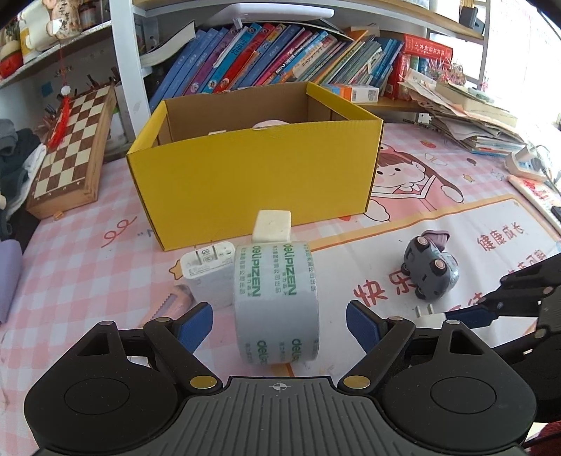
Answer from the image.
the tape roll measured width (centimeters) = 4.4
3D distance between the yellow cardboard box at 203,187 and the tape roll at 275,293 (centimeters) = 13.5
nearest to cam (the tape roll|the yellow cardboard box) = tape roll
